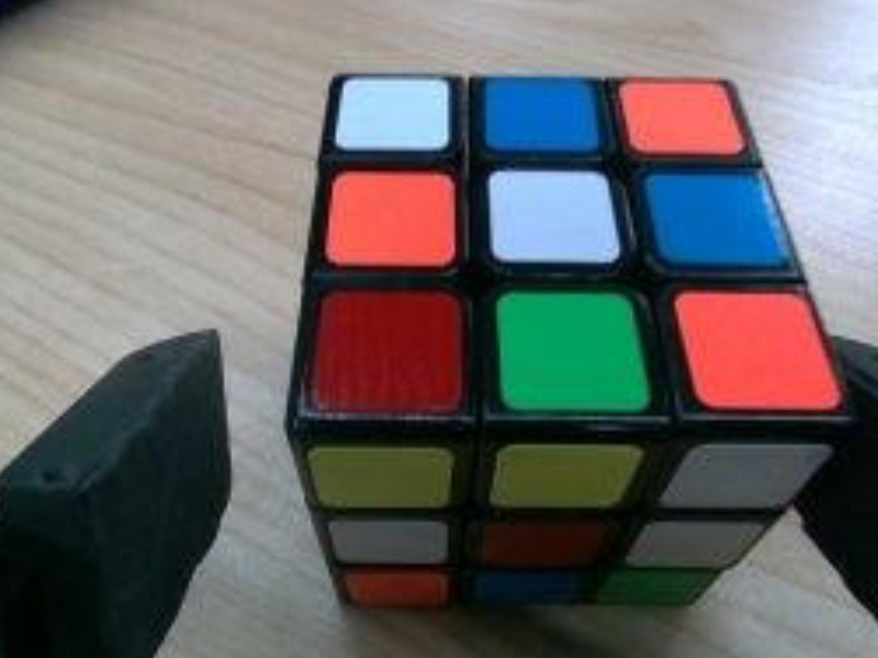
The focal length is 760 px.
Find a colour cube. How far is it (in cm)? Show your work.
Position in the image: (571, 411)
Endpoints: (299, 339), (823, 339)
Apparent size = 823 − 299 = 524 px
Real size ≈ 4.8 cm
Depth = focal length × real size / apparent size = 760 × 4.8 / 524 = 7.0 cm
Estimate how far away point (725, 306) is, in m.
0.071
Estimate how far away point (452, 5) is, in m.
0.217
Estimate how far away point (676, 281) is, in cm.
7.3
